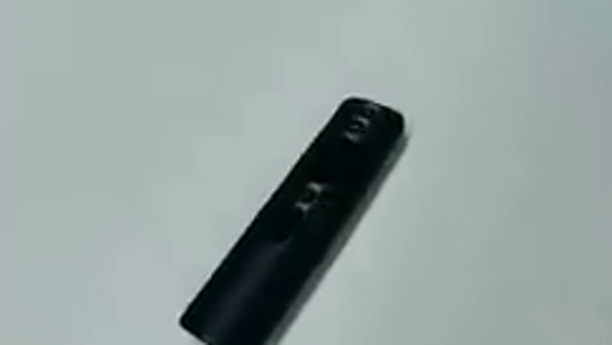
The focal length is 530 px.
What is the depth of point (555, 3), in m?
0.342
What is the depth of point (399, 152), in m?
0.277
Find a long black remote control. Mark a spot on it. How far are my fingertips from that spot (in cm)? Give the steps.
Where the fingertips would meet: pixel (309, 316), depth ≈ 12.4 cm
Long black remote control: pixel (278, 255), depth ≈ 23.1 cm
Ahead = object depth - fingertip depth = 23.1 - 12.4 = 10.7 cm
Right of the fingertips ≈ -1.6 cm
Down from the fingertips ≈ 1.4 cm
Total distance = √(ahead² + right² + down²) = √(10.7² + (-1.6)² + 1.4²) = 10.9 cm
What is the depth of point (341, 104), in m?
0.291
